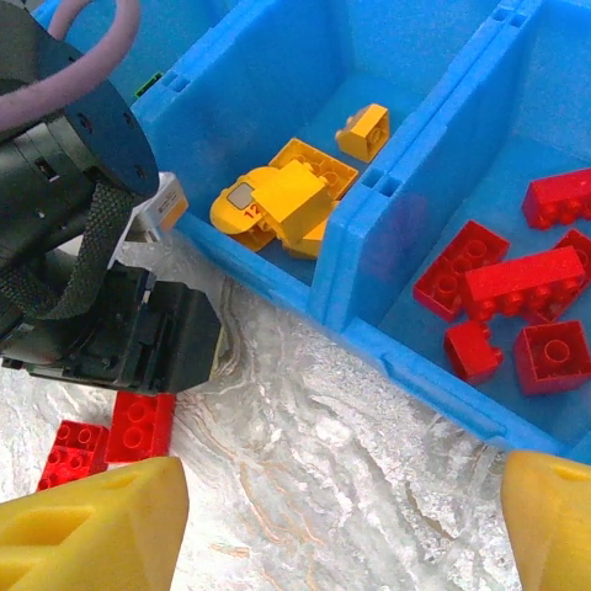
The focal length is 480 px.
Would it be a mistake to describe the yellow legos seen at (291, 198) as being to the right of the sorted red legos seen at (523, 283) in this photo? yes
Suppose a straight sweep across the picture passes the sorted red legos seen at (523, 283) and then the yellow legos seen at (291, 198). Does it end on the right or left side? left
